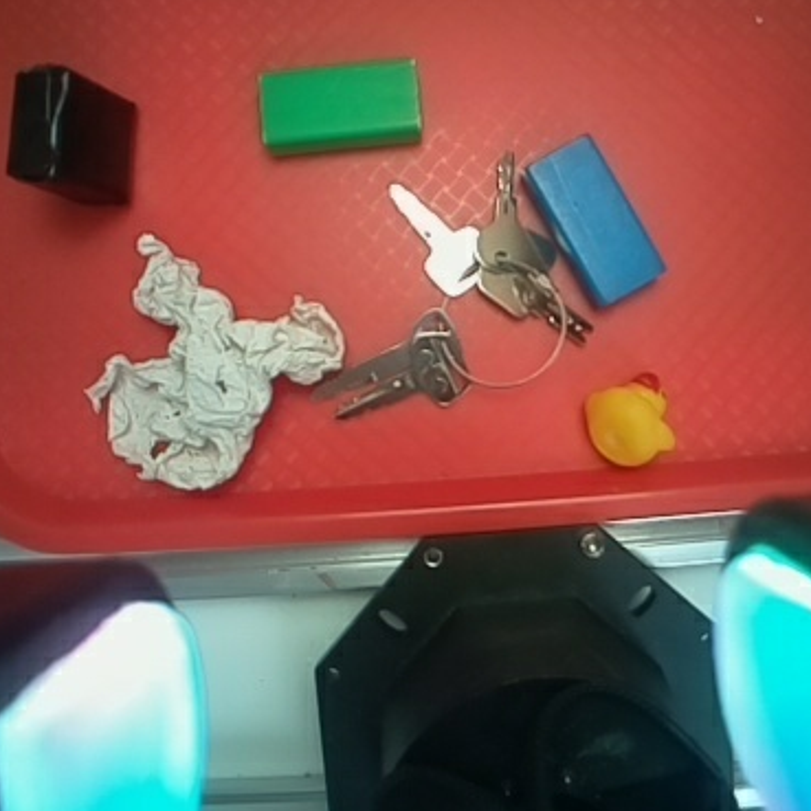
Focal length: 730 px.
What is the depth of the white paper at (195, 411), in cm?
28.5
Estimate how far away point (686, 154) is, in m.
0.303
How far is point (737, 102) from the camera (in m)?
0.305
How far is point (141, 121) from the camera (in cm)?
29.9
